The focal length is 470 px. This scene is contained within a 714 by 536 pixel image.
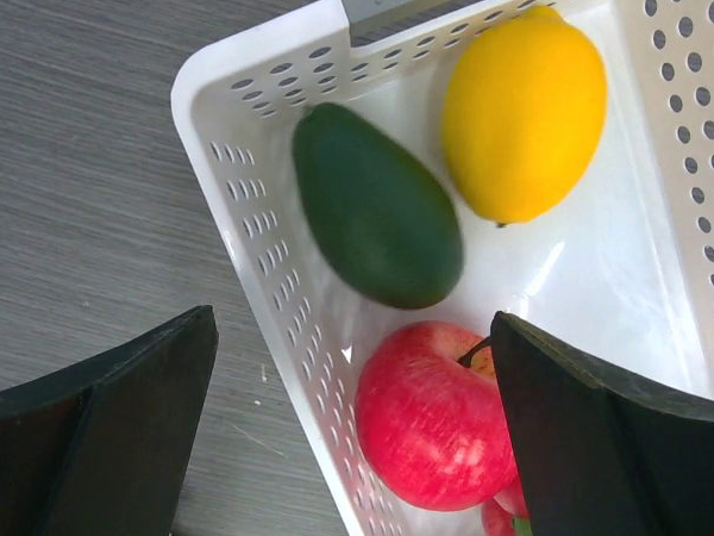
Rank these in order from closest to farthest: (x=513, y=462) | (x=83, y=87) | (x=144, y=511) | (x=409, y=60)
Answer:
(x=144, y=511)
(x=513, y=462)
(x=409, y=60)
(x=83, y=87)

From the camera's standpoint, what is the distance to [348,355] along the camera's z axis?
0.252m

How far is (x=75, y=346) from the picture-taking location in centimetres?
25.2

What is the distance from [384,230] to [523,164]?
6.1 centimetres

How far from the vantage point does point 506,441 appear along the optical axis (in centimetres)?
18.1

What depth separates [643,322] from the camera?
25.1 centimetres

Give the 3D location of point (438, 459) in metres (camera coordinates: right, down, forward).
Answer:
(0.032, 0.074, 0.181)

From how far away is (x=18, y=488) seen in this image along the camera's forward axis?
63mm

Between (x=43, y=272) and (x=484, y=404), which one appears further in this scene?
(x=43, y=272)

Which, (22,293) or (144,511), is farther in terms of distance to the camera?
(22,293)

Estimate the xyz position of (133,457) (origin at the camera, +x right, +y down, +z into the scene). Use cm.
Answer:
(-4.6, 3.9, 9.5)

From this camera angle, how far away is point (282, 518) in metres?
0.271

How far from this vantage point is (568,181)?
0.628 feet

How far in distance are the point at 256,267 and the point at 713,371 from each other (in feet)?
0.810

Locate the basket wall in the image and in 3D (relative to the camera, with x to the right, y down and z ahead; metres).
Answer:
(258,251), at (-0.036, -0.006, 0.174)

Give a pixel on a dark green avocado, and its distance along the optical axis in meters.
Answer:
(377, 210), 0.190 meters

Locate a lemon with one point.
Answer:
[524,114]

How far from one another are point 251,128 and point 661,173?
20.3 cm

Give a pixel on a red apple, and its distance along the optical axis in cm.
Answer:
[438,412], 18.0 cm

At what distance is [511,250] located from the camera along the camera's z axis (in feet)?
0.798

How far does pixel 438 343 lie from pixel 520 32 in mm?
131
